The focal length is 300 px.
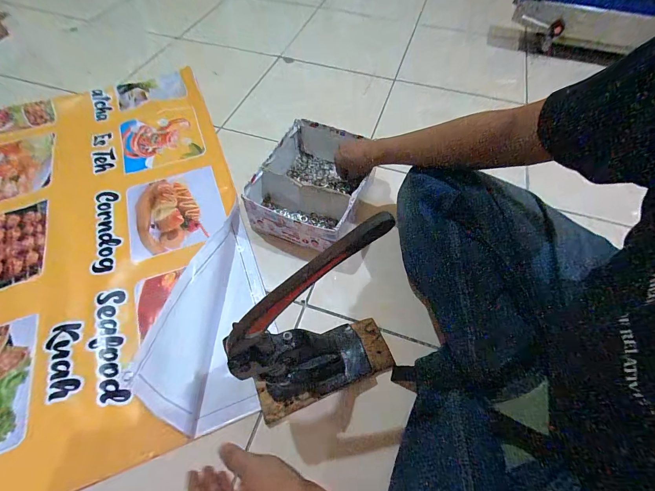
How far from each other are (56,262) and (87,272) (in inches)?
3.16

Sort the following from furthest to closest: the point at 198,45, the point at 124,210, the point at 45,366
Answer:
the point at 198,45
the point at 124,210
the point at 45,366

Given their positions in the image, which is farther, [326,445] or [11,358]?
[11,358]

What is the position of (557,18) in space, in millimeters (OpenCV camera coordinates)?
(714, -706, 939)

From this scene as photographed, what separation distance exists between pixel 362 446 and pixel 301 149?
62.1 centimetres

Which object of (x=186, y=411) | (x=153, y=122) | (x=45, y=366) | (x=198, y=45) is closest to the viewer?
(x=186, y=411)

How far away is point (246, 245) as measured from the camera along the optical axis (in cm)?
62.8

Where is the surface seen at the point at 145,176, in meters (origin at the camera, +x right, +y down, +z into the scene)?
(-0.454, -0.172, 0.756)

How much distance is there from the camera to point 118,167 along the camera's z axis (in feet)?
2.544

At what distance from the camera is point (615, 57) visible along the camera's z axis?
39.93 inches

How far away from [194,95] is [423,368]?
1.067m

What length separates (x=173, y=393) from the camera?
1.491 feet

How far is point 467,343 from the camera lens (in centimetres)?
45.5

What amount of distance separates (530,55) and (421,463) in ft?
3.949

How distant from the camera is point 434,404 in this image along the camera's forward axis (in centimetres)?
43.2

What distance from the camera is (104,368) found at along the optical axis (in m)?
0.504

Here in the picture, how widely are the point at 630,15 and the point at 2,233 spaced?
1808 millimetres

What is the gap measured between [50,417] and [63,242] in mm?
366

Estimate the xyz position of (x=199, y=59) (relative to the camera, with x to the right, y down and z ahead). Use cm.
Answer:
(-41.4, -60.4, 98.0)

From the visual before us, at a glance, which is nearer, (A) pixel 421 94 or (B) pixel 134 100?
(B) pixel 134 100

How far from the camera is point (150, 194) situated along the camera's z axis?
714 millimetres

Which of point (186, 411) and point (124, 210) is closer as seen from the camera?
point (186, 411)

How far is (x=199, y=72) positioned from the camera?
99.4 cm
